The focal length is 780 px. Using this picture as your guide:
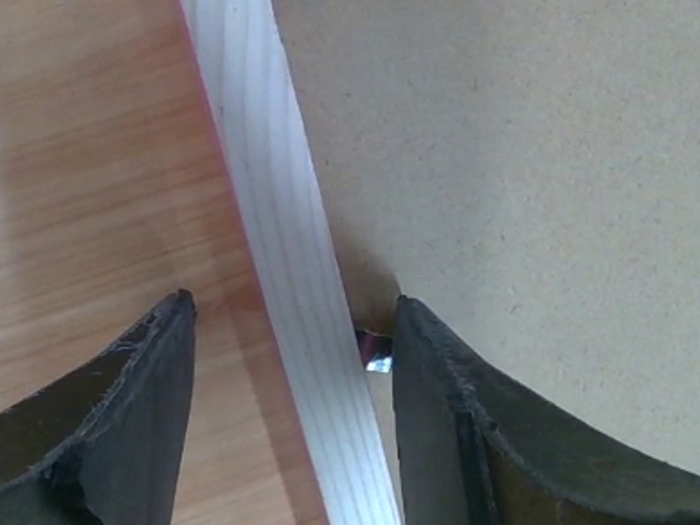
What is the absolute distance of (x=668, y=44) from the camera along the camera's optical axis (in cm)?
15.3

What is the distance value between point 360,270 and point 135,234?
4.3 cm

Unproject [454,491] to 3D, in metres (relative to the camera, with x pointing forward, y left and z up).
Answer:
(0.091, -0.012, -0.026)

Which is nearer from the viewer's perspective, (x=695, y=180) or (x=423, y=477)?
(x=423, y=477)

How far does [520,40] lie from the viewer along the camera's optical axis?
145 millimetres

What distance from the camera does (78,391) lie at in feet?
0.312

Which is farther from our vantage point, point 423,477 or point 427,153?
point 427,153

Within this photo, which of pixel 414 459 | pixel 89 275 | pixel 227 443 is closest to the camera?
pixel 414 459

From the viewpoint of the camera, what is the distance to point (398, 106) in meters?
0.142

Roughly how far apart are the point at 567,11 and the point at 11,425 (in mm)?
118

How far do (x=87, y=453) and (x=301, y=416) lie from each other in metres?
0.075

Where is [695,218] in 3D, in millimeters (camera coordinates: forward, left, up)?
(167, -72, 9)

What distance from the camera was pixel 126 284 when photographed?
0.481ft

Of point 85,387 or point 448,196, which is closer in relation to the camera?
point 85,387

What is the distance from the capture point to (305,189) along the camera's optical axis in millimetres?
138

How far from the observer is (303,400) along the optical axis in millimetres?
148

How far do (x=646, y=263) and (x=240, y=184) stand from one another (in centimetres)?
8.9

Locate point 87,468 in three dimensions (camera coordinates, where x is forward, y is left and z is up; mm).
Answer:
(72, 25, -19)

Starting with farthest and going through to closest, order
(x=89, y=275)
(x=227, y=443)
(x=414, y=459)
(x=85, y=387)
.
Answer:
(x=227, y=443), (x=89, y=275), (x=414, y=459), (x=85, y=387)

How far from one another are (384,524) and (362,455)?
1.7cm

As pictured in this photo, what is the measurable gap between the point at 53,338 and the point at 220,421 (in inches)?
1.52

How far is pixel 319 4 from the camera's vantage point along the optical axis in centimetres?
13.2

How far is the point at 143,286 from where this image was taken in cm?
14.8
